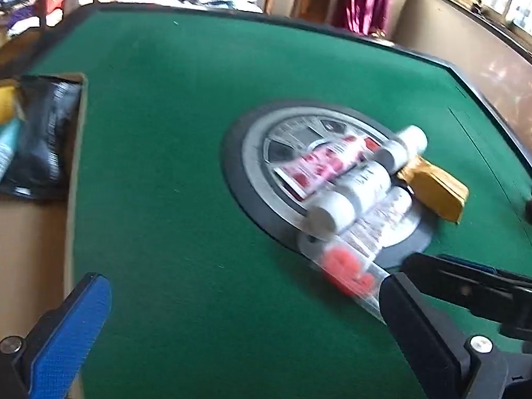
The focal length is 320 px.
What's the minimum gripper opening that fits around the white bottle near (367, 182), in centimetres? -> 3.4 centimetres.
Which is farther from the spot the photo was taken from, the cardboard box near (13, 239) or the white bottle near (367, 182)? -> The white bottle.
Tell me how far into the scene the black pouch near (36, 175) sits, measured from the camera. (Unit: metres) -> 0.206 metres.
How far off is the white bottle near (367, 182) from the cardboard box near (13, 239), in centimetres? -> 27.5 centimetres.
